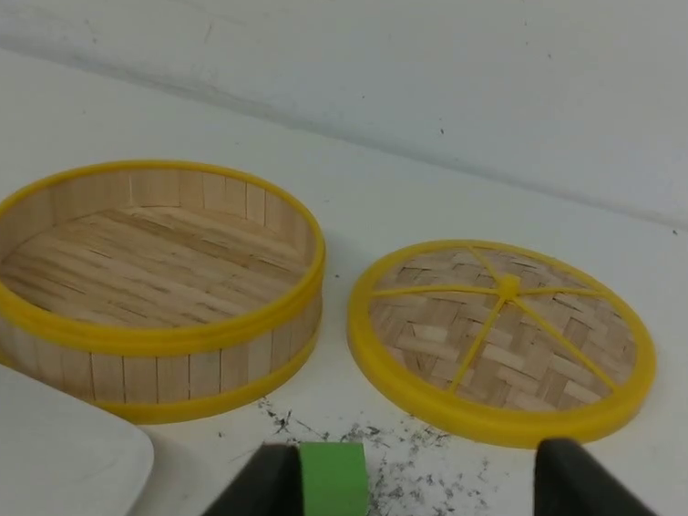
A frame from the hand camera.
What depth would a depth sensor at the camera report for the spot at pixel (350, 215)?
732 mm
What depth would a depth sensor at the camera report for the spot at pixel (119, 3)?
903 mm
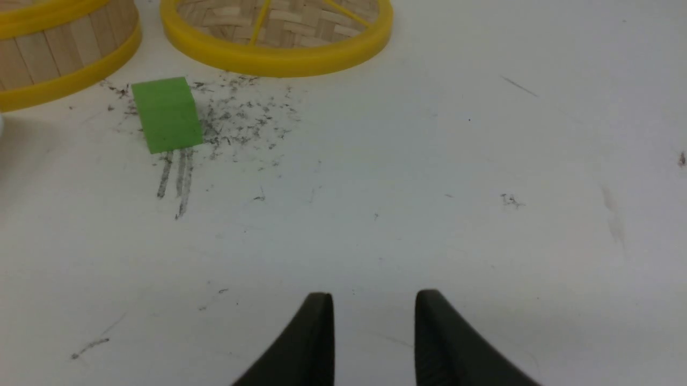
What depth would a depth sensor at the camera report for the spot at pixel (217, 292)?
251 mm
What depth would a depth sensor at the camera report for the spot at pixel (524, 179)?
334 mm
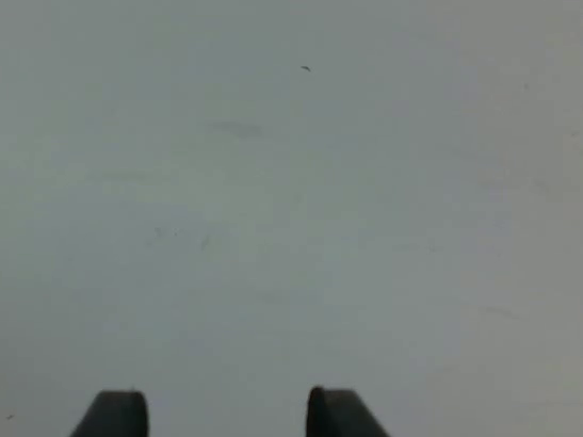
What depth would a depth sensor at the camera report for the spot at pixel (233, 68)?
353 mm
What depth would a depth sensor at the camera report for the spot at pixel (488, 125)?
367 mm
